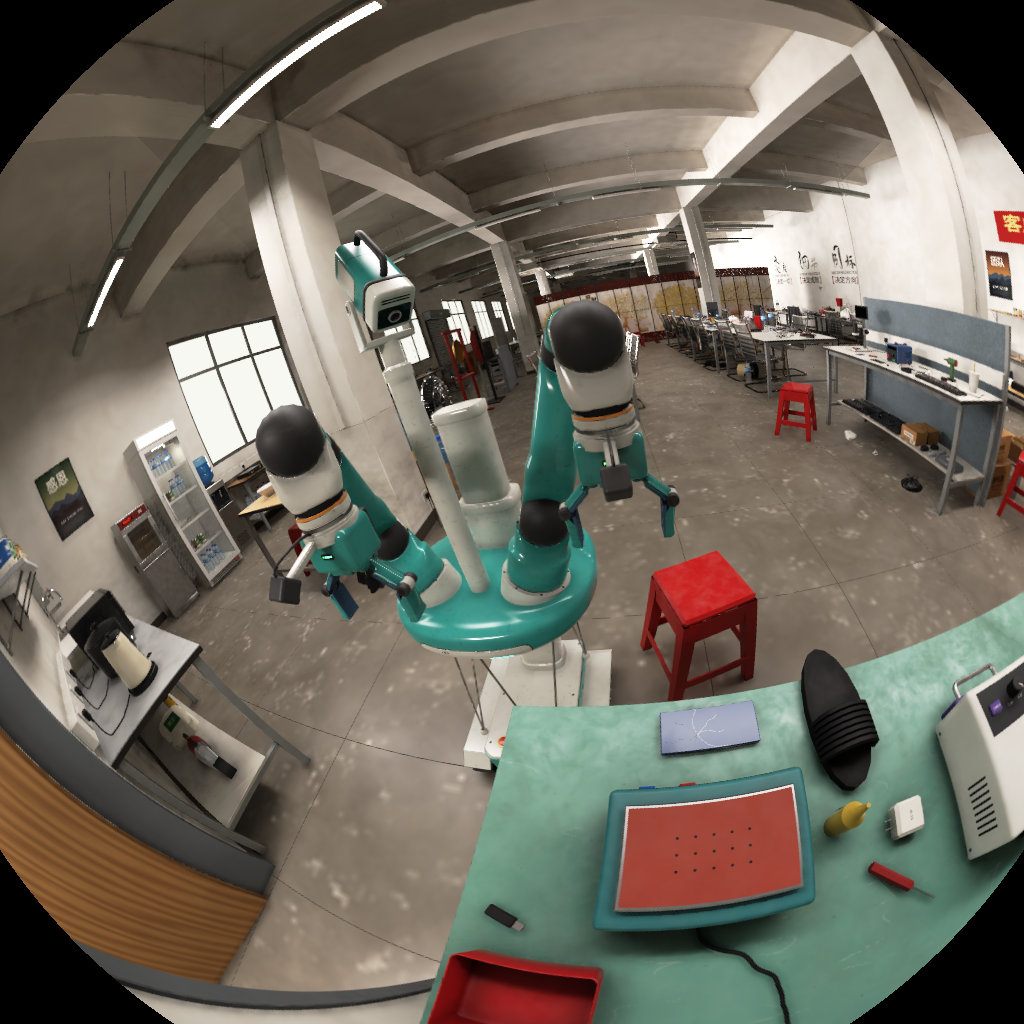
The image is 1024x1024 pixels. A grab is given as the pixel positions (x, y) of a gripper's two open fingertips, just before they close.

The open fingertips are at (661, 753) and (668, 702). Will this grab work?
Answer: No

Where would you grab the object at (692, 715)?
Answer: [[706, 703], [712, 754]]

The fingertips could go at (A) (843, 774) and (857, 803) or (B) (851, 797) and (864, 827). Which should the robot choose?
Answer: B

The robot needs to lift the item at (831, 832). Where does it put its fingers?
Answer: [[850, 797], [860, 829]]

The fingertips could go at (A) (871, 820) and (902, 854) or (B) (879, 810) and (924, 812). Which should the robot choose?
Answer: B

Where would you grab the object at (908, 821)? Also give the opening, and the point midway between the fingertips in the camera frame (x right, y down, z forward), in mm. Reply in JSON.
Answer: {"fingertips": [[887, 802], [916, 837]], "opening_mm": 84, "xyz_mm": [505, 399, 148]}

